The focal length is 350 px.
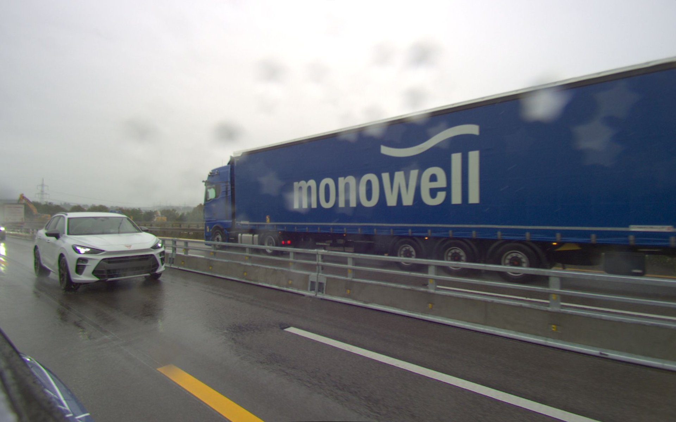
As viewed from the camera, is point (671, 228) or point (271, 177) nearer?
point (671, 228)

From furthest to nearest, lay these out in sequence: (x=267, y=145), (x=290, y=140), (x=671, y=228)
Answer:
1. (x=267, y=145)
2. (x=290, y=140)
3. (x=671, y=228)

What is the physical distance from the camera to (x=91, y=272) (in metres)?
7.64

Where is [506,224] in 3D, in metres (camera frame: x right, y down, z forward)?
(3.69, 0.30, 7.47)

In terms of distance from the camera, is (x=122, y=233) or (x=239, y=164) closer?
(x=122, y=233)

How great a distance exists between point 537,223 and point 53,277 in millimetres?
10339

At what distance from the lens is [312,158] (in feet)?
37.0

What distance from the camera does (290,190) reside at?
11769mm

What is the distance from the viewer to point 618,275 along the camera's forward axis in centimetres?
354

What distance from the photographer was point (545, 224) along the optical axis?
7.00 metres

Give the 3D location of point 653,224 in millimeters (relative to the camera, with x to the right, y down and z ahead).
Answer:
(5431, 249, 5939)

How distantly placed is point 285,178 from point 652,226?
9348 mm

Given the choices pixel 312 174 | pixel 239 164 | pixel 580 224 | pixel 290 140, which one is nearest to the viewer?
pixel 580 224

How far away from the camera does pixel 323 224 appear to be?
11.1 meters

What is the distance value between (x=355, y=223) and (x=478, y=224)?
11.5 ft

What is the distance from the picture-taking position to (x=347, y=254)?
19.4 feet

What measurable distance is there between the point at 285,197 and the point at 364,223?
345 centimetres

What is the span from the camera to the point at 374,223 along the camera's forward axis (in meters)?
9.75

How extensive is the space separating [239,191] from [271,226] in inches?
106

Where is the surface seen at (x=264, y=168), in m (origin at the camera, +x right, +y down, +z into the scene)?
(-2.54, -1.48, 13.02)

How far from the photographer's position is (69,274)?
24.6ft

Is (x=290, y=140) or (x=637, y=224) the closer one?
(x=637, y=224)

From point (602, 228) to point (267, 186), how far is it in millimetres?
9696
